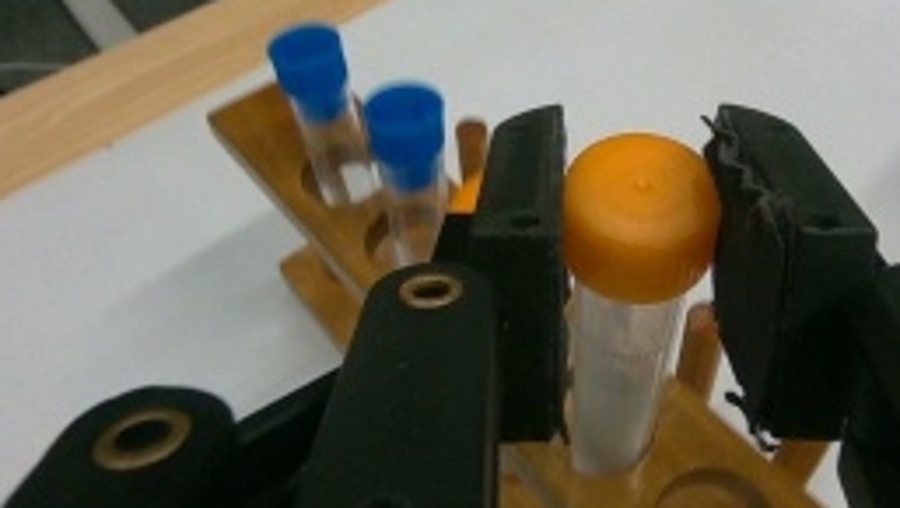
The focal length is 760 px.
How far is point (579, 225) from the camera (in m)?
0.09
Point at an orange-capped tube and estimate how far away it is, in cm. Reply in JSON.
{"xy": [642, 211], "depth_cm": 8.5}
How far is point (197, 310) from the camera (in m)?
0.26
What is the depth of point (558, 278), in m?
0.08
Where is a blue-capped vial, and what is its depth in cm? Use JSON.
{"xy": [306, 54], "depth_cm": 16.8}
